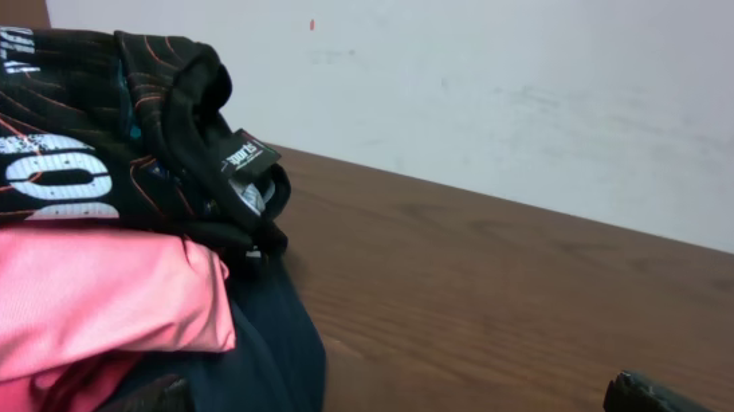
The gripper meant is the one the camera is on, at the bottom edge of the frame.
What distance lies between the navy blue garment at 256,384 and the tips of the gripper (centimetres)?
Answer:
Approximately 15cm
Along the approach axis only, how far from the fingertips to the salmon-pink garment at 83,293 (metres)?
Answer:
Approximately 0.07m
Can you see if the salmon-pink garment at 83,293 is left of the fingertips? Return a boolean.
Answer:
True
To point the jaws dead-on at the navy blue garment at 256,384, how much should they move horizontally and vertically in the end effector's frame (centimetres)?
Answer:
7cm left, 9cm down
